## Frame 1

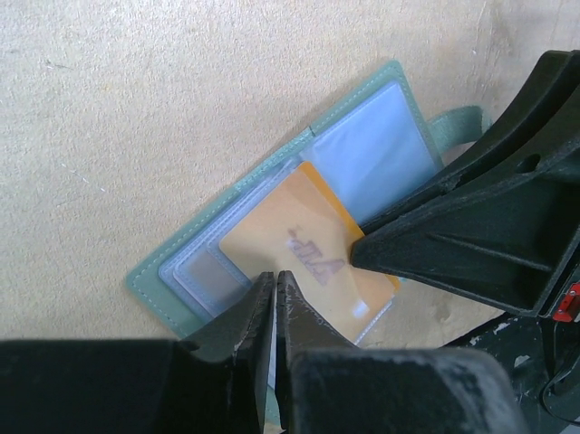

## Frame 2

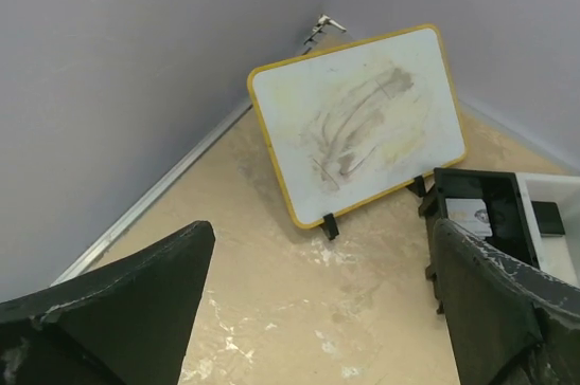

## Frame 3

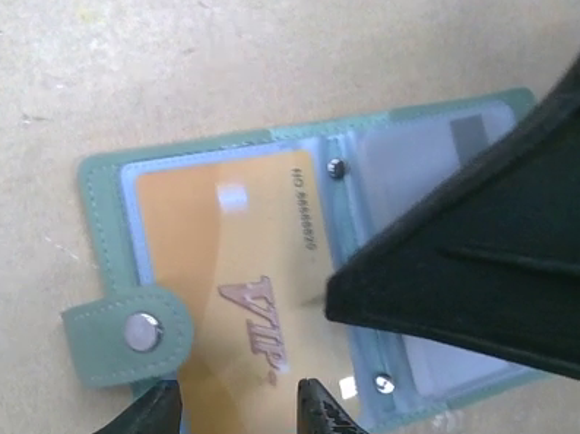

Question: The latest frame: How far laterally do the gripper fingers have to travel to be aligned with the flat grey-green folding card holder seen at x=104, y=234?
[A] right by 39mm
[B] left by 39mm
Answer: B

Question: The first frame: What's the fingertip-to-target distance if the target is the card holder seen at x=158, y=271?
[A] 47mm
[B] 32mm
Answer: A

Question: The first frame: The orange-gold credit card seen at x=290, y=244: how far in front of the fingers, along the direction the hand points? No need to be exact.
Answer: 18mm

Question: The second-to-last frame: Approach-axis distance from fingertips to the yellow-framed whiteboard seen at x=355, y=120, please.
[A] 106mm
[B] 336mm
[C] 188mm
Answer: B

